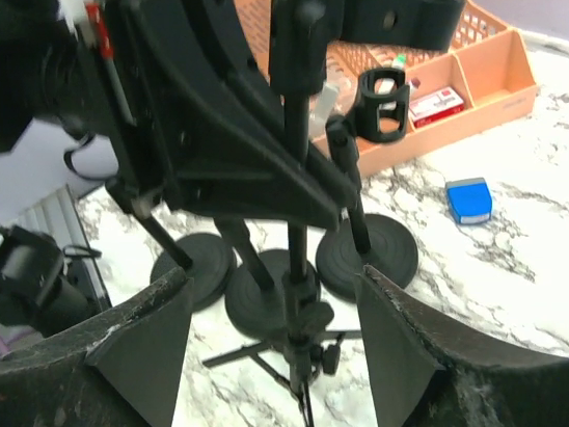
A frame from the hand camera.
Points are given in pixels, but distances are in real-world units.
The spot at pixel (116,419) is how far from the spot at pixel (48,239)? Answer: ~0.427 m
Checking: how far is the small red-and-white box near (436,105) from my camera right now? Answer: ~0.523 m
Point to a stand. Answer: (297,250)
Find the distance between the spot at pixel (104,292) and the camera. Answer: ~0.535 m
